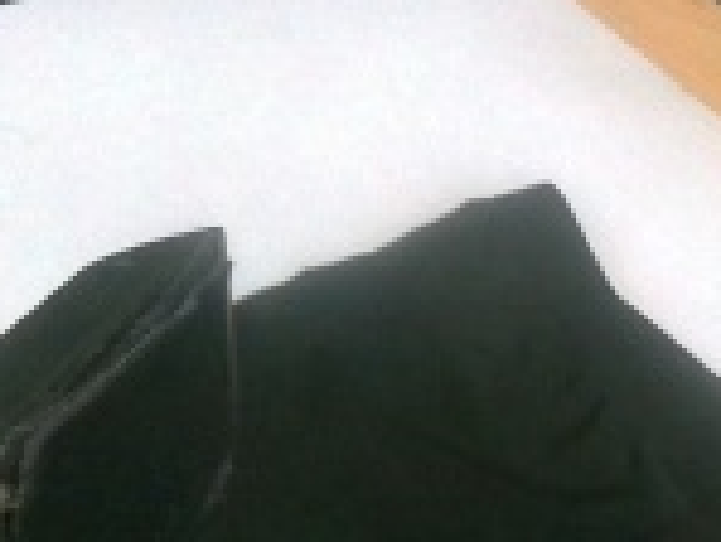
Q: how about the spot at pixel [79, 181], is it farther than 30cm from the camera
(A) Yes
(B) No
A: (A)
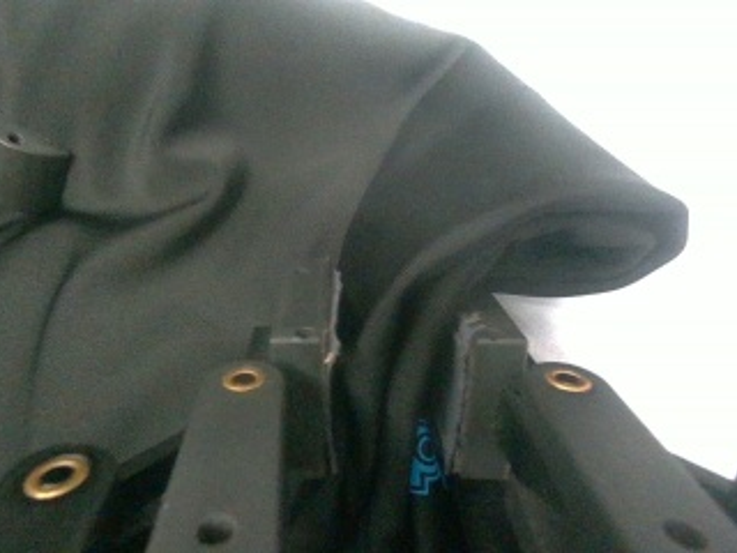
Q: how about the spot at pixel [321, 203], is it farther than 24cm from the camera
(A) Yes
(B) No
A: (B)
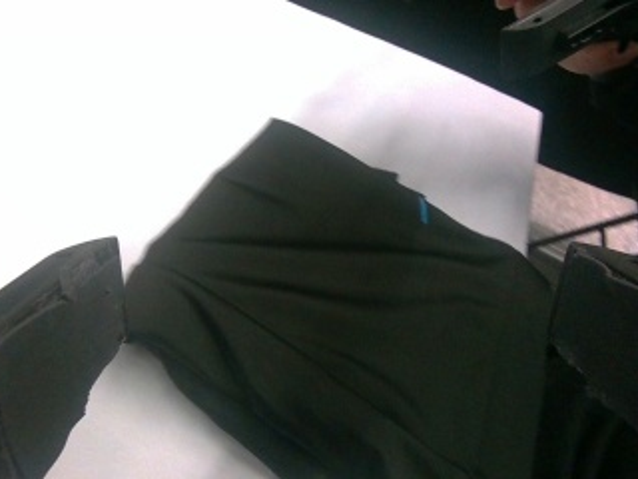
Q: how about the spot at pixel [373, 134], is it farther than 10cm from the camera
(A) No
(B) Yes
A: (B)
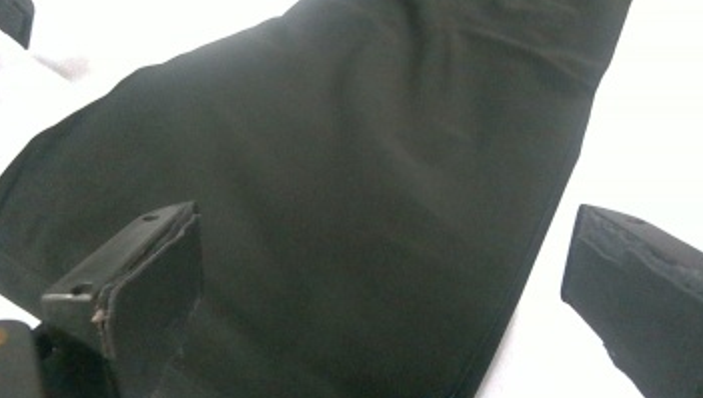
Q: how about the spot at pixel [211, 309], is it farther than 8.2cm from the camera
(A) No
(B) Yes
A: (B)
